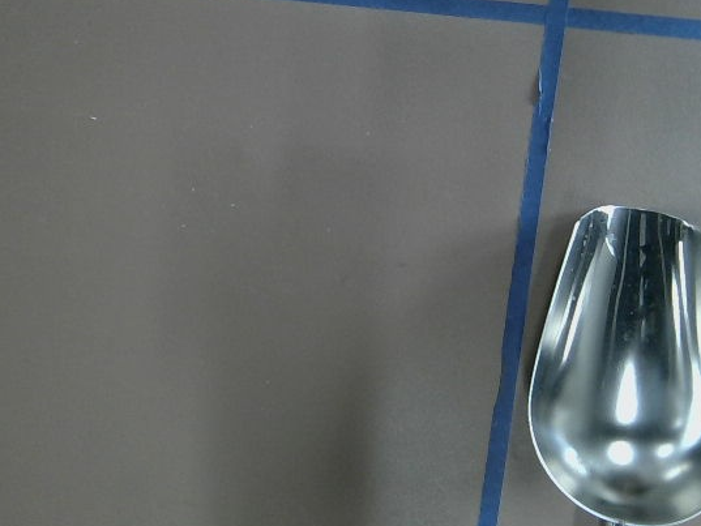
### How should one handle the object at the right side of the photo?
It should be gripped firmly and kept level if it is carrying anything, so that nothing spills from its open front.

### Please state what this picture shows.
The picture shows a shiny metal scoop at the right side, beside a blue line on an otherwise mostly empty greyish-brown surface.

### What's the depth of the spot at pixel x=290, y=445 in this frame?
33 cm

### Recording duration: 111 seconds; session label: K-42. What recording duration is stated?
The stated recording duration is 111 seconds.

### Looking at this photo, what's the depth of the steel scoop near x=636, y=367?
29 cm

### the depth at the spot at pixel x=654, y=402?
29 cm

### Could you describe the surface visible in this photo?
It is a plain, flat, greyish-brown surface marked with strips of blue tape or blue lines.

